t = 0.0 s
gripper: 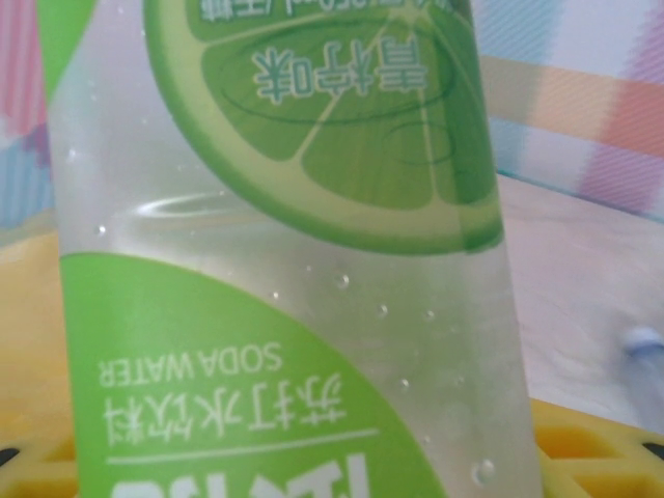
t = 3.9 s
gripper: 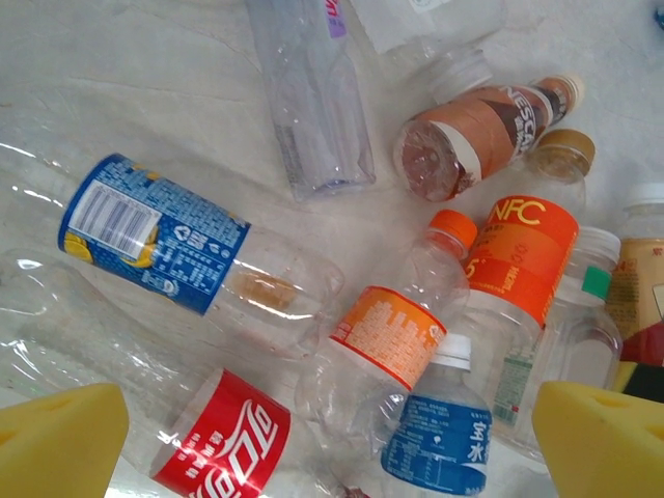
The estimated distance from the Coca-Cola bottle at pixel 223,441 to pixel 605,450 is 0.163 metres.
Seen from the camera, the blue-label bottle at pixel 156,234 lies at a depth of 0.189 metres.
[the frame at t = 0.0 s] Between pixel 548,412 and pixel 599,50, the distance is 0.525 metres.
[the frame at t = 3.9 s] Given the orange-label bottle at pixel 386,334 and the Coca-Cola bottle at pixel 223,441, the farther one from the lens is the orange-label bottle.
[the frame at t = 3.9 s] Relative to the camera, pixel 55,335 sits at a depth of 0.190 metres.
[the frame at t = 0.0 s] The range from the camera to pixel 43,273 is 0.241 metres.
